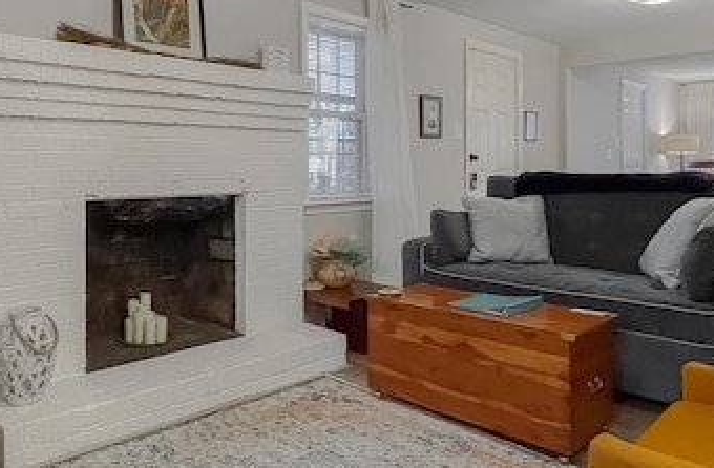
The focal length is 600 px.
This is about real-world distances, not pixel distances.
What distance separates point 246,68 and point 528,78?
3.70 metres

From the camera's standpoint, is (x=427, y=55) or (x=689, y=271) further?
(x=427, y=55)

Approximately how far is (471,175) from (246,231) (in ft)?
8.69

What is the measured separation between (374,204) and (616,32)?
3385mm

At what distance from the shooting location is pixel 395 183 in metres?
4.24

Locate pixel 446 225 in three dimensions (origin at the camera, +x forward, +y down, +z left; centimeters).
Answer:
(356, -6, -50)

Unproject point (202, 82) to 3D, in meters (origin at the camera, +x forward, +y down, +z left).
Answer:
(2.88, -0.77, 0.79)

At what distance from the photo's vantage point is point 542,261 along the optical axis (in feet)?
12.1

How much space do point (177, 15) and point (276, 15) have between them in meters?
0.74

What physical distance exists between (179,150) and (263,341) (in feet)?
3.54

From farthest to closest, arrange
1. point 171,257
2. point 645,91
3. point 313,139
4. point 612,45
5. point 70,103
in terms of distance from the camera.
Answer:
1. point 645,91
2. point 612,45
3. point 313,139
4. point 171,257
5. point 70,103

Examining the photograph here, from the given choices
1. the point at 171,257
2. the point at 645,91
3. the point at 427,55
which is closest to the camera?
the point at 171,257

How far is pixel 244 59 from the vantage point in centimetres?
324

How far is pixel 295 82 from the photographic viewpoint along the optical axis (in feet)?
10.9

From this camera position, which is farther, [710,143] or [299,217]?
[710,143]

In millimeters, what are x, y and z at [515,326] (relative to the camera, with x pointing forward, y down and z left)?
(2402, 345, -592)

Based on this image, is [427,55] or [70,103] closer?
[70,103]

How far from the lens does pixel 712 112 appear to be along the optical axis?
890cm

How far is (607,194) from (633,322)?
1.09 metres

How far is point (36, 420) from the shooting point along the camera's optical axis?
212cm

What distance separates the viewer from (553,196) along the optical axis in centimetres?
386

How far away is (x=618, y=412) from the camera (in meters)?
2.81

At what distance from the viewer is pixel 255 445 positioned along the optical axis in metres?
2.35
